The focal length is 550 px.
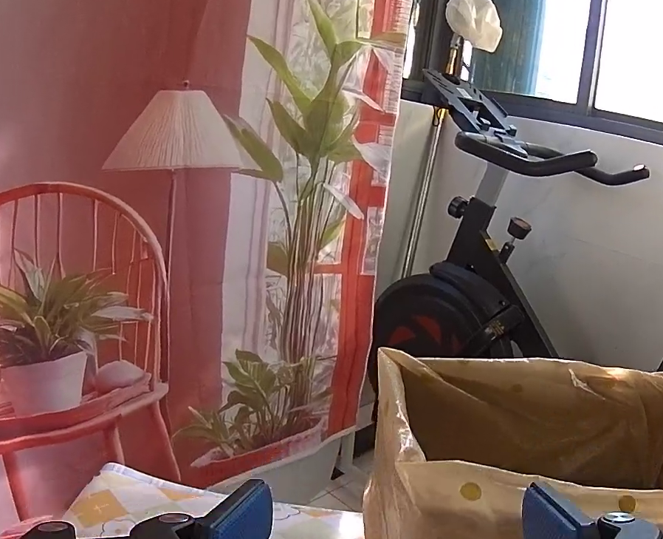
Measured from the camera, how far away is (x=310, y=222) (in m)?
1.019

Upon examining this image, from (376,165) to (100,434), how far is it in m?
0.715

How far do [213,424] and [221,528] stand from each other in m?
0.915

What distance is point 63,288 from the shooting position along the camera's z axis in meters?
0.715

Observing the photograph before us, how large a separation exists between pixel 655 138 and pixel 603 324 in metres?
0.521

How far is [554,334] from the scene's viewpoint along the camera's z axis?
1419mm

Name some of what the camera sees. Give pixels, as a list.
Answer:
- cardboard box (582, 475)

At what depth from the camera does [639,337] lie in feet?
4.019

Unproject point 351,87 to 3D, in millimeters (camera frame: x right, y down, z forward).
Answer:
(31, -341, 995)

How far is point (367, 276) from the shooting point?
1163 mm

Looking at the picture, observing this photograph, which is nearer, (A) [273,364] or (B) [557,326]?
(A) [273,364]

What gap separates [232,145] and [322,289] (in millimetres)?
357

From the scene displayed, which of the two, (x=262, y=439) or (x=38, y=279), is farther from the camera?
(x=262, y=439)

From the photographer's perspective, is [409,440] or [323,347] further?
[323,347]

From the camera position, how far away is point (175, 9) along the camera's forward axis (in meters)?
0.717

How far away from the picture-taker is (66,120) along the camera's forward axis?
0.658 meters

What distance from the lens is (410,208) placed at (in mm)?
1678

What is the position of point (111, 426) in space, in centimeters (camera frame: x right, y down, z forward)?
(-35.8, 23.7, 81.0)
